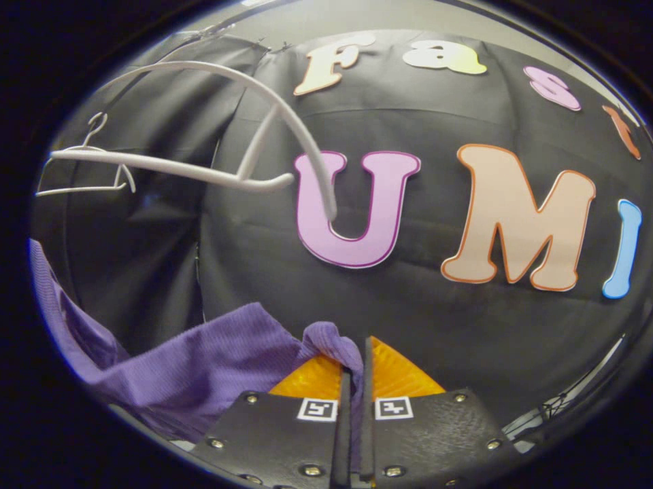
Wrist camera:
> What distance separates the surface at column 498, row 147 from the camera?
26.7 cm
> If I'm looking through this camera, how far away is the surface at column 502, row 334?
30.9 cm
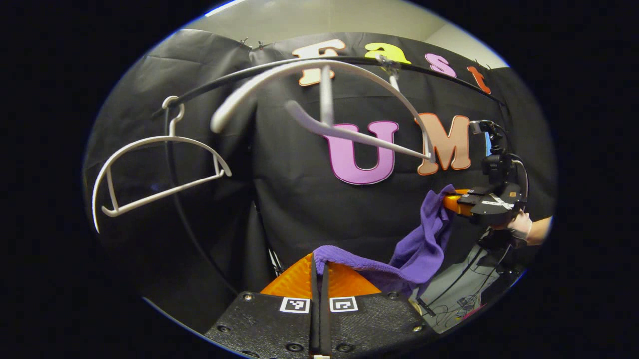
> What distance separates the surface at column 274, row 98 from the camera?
57.5 cm
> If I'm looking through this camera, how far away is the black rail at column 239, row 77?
16.0 cm
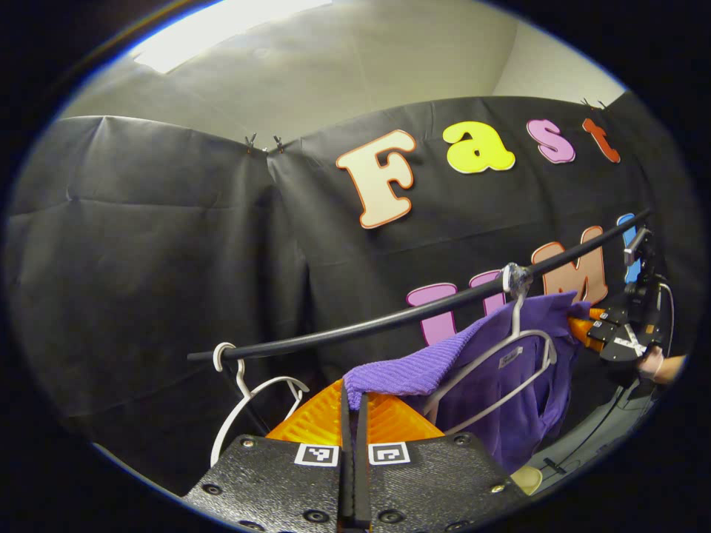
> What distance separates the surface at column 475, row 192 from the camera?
58.1 cm
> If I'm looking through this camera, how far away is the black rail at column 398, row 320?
22.2 cm
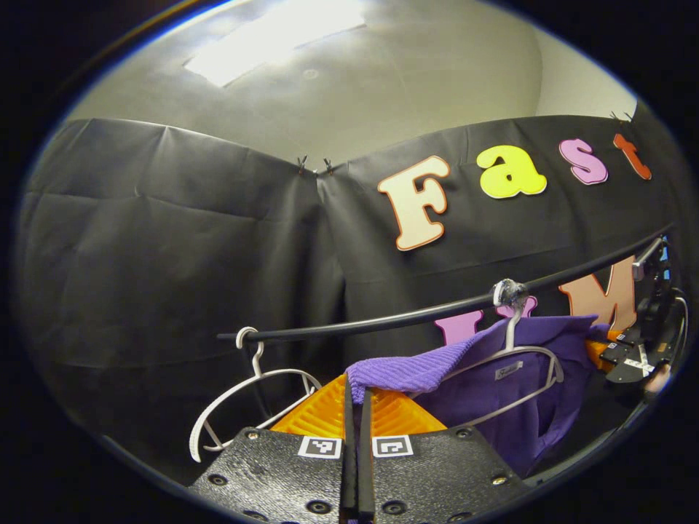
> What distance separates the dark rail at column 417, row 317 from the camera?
23.7 cm
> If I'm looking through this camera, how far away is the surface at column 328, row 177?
88.0 cm
